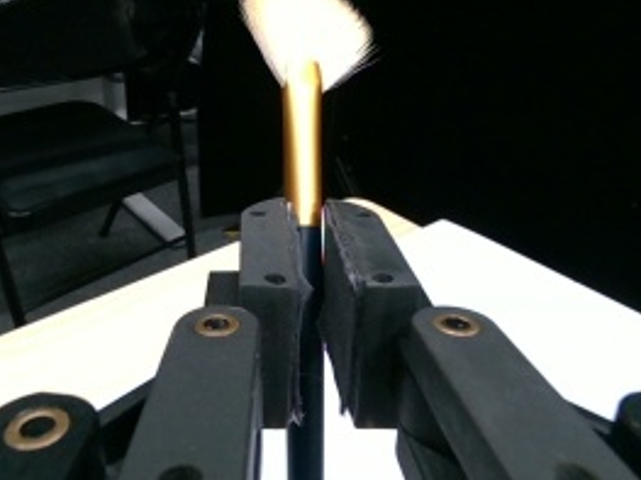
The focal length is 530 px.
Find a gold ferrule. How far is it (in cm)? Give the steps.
Location: (301, 93)
Endpoints: (302, 64), (302, 225)
Span in the image = 225 - 64 = 161 px
Physical span ≈ 3.1 cm
Distance from the camera = focal length · physical span / span in the image = 530 · 3.1 / 161 = 10.2 cm
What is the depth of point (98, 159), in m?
1.021
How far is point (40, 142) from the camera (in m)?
1.056
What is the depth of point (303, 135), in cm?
10.0
